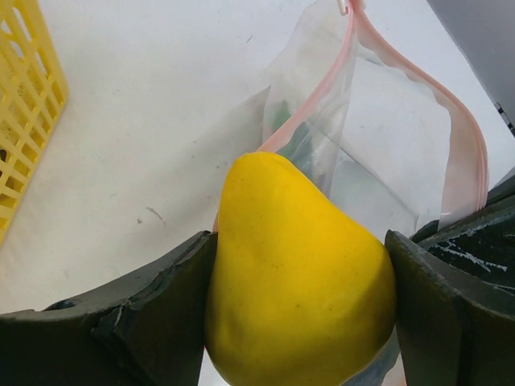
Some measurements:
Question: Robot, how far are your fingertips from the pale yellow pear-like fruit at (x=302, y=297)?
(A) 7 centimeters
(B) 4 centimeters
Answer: (B) 4 centimeters

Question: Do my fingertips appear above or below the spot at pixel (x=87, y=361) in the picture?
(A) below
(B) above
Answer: (B) above

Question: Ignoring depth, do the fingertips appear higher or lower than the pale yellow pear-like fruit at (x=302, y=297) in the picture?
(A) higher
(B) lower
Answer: (A) higher

